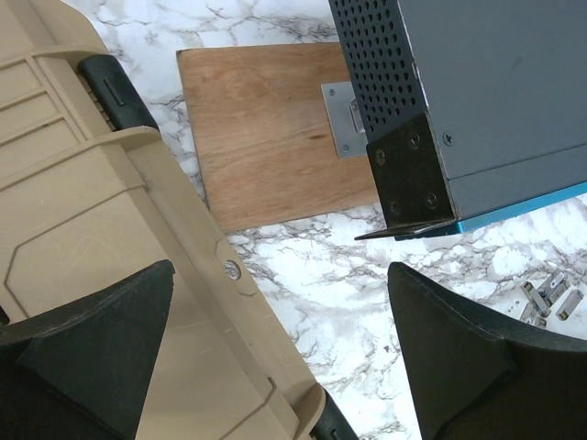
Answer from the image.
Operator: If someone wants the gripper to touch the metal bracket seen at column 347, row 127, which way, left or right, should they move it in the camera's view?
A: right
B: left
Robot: A
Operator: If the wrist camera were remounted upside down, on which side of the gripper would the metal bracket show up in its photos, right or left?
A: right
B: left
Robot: B
